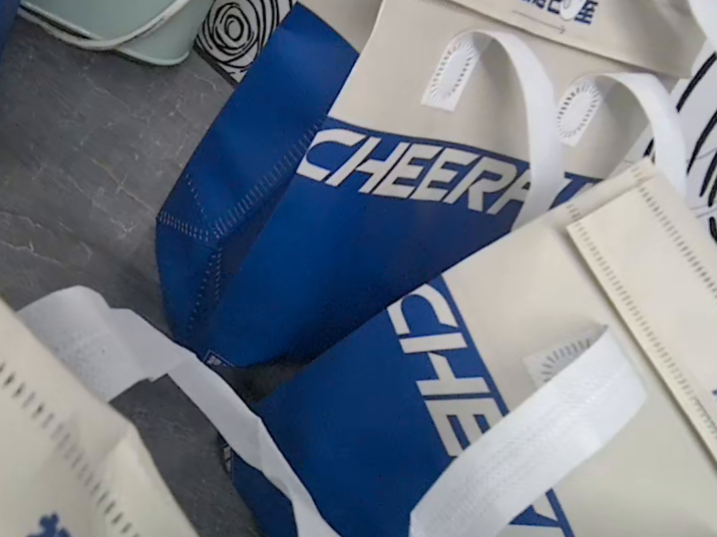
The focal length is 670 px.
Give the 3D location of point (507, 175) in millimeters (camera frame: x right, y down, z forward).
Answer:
(72, -44, 401)

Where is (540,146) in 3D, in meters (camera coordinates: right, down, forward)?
(0.070, -0.047, 0.326)

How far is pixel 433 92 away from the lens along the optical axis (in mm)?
338

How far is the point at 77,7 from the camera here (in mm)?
478

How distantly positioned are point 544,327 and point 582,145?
5.54 inches

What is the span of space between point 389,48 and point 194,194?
176mm

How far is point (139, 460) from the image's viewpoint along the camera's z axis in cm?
9.4

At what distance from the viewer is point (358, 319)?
0.41 m

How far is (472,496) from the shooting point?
10.12 inches

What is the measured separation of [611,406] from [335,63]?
0.628 ft

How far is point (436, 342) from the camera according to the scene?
1.041 feet

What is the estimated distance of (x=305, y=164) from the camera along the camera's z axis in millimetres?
330

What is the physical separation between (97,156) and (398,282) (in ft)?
0.77

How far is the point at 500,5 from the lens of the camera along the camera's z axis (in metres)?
0.33

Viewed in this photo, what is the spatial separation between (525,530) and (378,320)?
102mm

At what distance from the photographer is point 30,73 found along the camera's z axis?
472mm

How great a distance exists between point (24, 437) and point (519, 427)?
202 mm

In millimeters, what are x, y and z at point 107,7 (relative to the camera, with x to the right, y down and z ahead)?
(-185, -182, 481)
